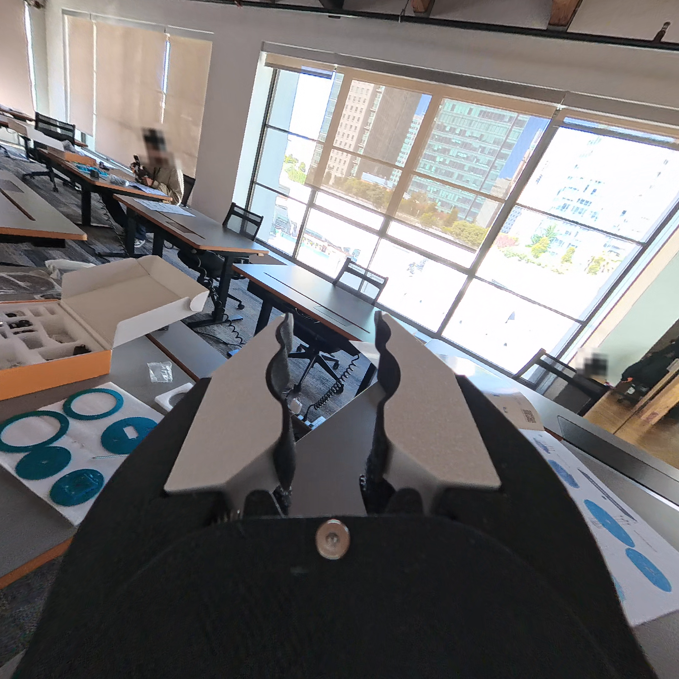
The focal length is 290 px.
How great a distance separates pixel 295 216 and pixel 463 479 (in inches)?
188.85

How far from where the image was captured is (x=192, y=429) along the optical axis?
0.245 feet

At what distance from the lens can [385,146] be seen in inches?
137.95

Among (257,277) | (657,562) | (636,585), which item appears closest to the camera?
(636,585)

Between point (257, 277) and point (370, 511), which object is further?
point (257, 277)

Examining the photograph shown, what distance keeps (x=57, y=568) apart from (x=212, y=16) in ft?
19.946

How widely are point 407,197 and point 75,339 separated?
3.552 meters

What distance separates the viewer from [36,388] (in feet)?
2.357

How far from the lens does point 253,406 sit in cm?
8.2

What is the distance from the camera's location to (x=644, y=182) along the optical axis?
8.179ft

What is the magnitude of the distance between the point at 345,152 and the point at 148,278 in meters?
3.545

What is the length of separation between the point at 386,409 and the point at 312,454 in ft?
0.648

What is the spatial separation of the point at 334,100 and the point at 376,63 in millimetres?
749

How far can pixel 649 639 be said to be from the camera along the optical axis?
0.714ft

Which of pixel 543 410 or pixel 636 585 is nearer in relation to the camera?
pixel 636 585

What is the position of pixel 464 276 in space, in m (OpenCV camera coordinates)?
(1.465, -0.742, 3.381)

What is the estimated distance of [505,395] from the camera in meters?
0.477

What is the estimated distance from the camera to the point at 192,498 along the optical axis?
60 millimetres

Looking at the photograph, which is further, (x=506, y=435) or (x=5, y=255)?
(x=5, y=255)

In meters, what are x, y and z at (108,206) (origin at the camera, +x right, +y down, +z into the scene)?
(-2.584, -1.494, 3.217)

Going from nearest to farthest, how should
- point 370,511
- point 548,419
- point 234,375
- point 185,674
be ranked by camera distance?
point 185,674
point 234,375
point 370,511
point 548,419

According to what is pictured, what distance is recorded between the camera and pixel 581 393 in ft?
5.964

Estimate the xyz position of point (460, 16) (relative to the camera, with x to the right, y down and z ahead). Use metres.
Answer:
(1.120, -2.973, 2.654)
